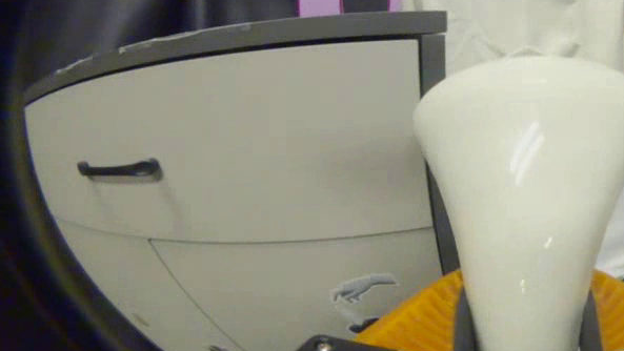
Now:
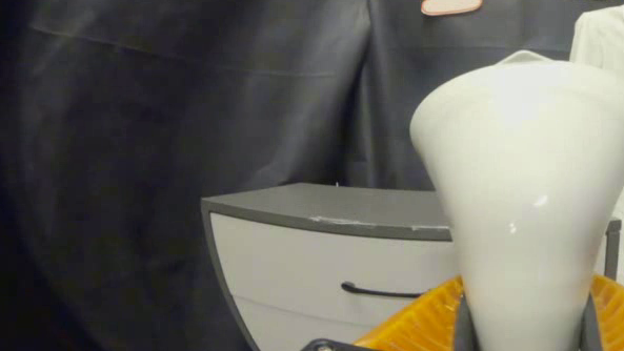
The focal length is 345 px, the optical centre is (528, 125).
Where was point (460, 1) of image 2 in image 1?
out of view
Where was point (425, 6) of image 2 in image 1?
out of view
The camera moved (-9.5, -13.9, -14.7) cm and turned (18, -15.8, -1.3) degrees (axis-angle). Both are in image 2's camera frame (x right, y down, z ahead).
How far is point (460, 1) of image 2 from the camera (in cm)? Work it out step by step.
In image 1: out of view, so can't triangulate
Estimated depth ≈ 88.1 cm
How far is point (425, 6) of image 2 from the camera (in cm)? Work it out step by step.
In image 1: out of view, so can't triangulate
Estimated depth ≈ 86.1 cm
